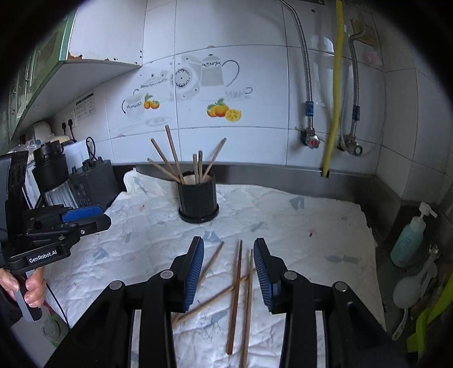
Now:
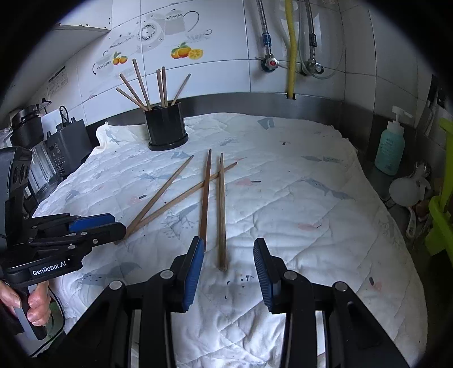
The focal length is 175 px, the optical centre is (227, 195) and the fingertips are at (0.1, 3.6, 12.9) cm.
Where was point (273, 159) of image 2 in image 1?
[298, 259]
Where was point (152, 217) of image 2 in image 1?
[188, 317]
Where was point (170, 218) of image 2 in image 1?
[203, 319]
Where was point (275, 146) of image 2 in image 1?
[303, 238]
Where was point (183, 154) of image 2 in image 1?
[214, 236]
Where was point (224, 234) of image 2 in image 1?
[247, 343]
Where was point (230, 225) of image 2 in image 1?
[252, 335]
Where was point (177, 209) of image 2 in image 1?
[209, 311]
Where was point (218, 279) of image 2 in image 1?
out of view
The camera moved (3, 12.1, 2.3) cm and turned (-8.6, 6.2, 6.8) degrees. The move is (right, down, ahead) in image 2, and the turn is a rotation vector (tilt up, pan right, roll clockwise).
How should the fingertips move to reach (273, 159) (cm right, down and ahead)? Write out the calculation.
Same point in image 1: (298, 259)
Lens distortion: too large to triangulate
Depth by eye ≈ 28.6 cm
Right of the camera ≈ 7.8 cm
Down from the camera ≈ -6.0 cm
Offset = (right, down, depth) - fingertips = (7.8, -6.0, 28.6) - (0.1, 3.6, 12.9) = (7.7, -9.6, 15.7) cm
Is that point where the fingertips would close? no
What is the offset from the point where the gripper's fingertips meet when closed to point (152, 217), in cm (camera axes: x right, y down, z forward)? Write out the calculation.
Same point in image 1: (188, 317)
Lens distortion: too large to triangulate
Depth by eye ≈ 19.5 cm
Right of the camera ≈ -9.0 cm
Down from the camera ≈ 2.7 cm
Offset = (right, down, depth) - fingertips = (-9.0, 2.7, 19.5) - (0.1, 3.6, 12.9) = (-9.1, -0.9, 6.6) cm
Is that point where the fingertips would close? no
